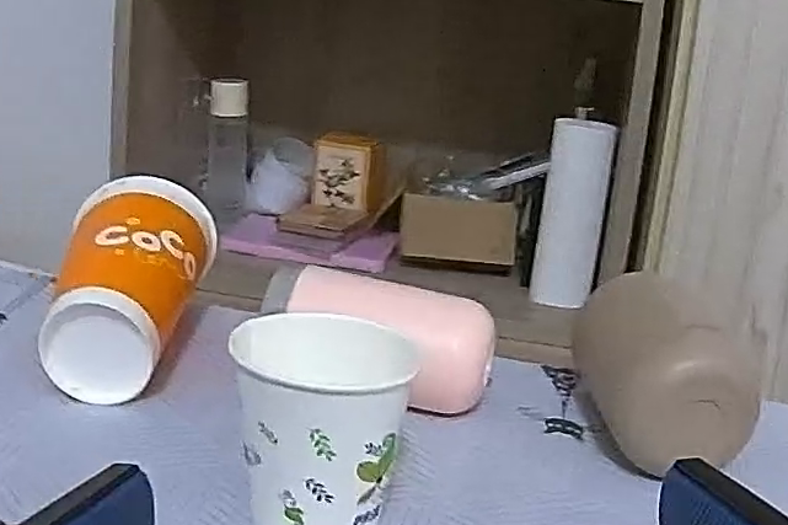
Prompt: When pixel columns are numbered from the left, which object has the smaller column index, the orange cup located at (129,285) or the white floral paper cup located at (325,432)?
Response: the orange cup

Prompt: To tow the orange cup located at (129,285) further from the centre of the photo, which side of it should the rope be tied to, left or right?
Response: left

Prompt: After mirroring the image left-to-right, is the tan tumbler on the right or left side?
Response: left

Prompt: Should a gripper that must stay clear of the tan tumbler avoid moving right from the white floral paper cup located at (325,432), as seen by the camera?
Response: yes

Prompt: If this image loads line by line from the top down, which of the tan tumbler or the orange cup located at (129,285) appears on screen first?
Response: the orange cup

